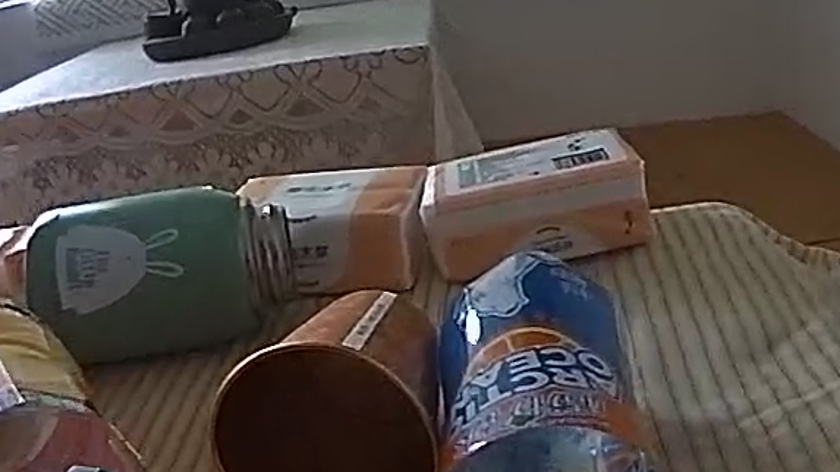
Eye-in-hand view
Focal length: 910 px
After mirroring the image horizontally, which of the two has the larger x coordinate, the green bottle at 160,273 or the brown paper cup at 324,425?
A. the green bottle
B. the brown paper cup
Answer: A
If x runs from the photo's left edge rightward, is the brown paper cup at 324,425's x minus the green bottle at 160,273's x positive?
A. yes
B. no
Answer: A
